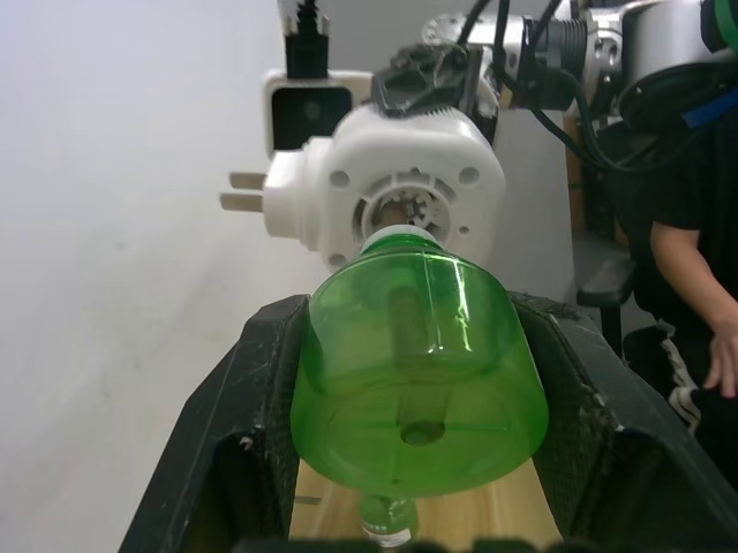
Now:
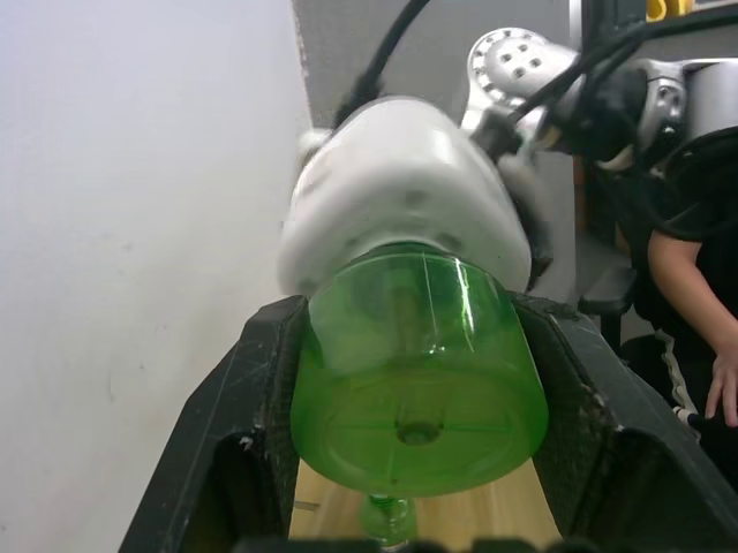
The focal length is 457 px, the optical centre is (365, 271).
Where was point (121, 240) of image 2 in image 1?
[119, 242]
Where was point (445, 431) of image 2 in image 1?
on the gripper
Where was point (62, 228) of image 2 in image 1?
[61, 230]
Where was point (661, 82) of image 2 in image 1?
moved
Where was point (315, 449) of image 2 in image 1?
on the gripper
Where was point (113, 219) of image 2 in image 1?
[111, 222]
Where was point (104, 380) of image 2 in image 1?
[106, 378]
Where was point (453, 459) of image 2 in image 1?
on the gripper
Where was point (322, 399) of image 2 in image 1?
on the gripper
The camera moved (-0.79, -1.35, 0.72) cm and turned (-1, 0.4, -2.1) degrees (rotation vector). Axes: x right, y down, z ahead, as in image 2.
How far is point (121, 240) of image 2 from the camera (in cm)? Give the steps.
Same point in image 1: (119, 242)
Lens distortion: small
Without the rotation = (119, 242) rotated by (1, -0.4, 2.1) degrees = (116, 225)
Disparity in y = 225 - 240 = -15 px
Pixels from centre = 225 - 271 = -46 px
Depth = (focal length * move down - pixels from centre * move ahead) / disparity = (457 * (-1.35) - (-46) * 0.72) / (-15) = (-616.95 - (-33.12)) / (-15) = -583.83 / (-15) = 38.9 cm
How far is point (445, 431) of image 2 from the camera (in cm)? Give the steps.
Same point in image 1: it moves with the camera, so can't triangulate
Depth ≈ 7.8 cm
